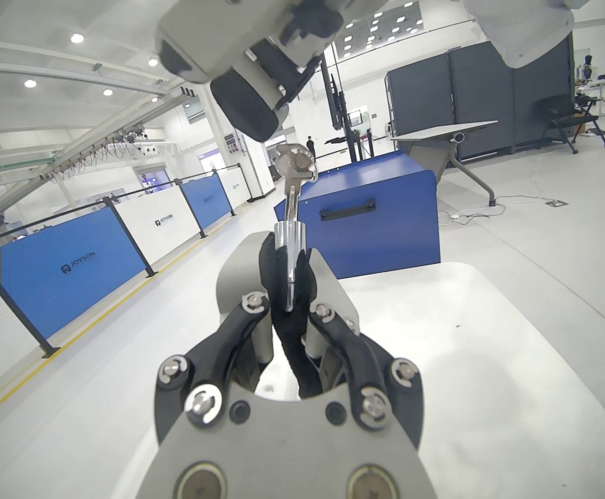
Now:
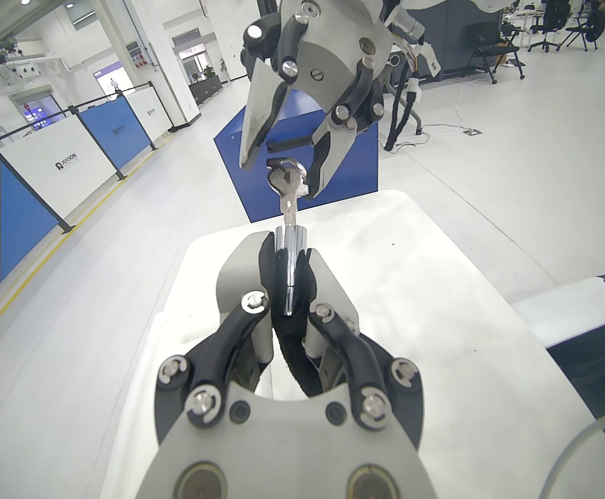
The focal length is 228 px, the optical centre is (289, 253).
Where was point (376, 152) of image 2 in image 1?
[436, 221]
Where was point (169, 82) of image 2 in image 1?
[253, 164]
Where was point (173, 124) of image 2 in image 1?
[251, 196]
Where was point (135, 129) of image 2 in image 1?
[221, 199]
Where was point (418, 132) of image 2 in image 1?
[491, 204]
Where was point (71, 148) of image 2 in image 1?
[169, 210]
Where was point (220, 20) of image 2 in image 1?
[299, 116]
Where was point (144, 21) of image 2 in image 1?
hidden
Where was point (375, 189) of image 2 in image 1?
[437, 260]
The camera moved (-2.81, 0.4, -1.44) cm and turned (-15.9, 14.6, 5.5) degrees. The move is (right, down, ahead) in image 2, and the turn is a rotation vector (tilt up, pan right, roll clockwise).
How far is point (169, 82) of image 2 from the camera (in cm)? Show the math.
Same point in image 1: (253, 164)
Lens distortion: too large to triangulate
Depth ≈ 474.2 cm
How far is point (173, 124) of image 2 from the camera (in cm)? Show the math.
Same point in image 1: (251, 196)
Lens distortion: small
With the camera's turn undone = (251, 196) rotated by (15.9, -14.6, -5.5) degrees = (168, 121)
Parallax in x = 168 − 173 = -5 px, too small to triangulate
Depth ≈ 551.1 cm
